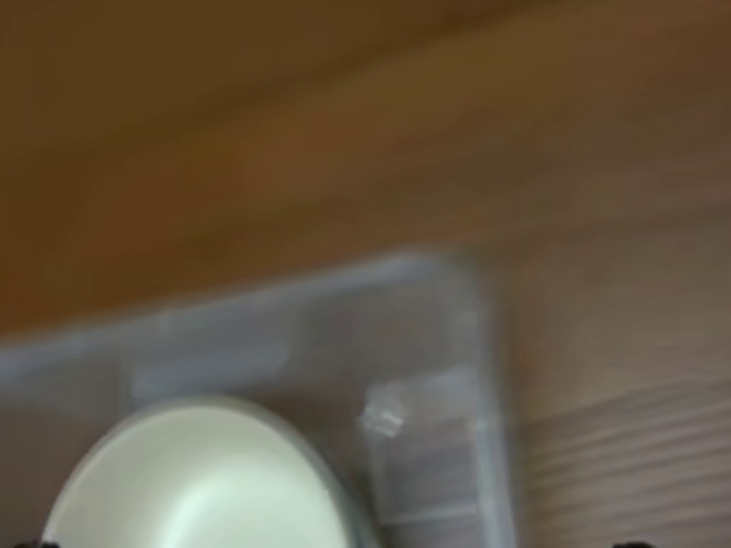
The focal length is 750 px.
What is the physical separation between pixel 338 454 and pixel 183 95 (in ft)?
0.969

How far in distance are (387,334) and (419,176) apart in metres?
0.102

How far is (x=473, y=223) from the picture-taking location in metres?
0.445

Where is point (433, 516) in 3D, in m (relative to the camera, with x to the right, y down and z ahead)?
(0.035, 0.128, 0.390)

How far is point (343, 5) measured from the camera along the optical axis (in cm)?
52.8

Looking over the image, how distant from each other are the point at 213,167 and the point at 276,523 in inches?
10.10

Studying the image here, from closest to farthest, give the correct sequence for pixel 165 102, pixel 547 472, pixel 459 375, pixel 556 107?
1. pixel 547 472
2. pixel 459 375
3. pixel 556 107
4. pixel 165 102

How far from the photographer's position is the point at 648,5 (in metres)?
0.455

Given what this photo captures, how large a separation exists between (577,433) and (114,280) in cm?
32.4

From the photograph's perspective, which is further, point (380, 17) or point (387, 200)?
point (380, 17)

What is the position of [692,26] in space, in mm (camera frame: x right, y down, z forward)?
(184, -140, 441)

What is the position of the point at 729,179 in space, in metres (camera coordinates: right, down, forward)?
(0.190, -0.049, 0.405)

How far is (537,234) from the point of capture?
429 millimetres

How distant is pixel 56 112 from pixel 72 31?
2.70 inches

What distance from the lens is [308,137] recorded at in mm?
505

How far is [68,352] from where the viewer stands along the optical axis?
0.379 metres

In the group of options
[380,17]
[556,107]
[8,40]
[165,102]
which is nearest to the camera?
[556,107]

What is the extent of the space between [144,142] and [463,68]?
0.239m

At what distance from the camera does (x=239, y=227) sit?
0.500 meters

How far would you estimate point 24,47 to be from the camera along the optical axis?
2.049 ft

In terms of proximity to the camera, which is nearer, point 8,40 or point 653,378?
point 653,378

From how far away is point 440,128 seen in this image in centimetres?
47.4

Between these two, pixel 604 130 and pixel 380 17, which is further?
pixel 380 17
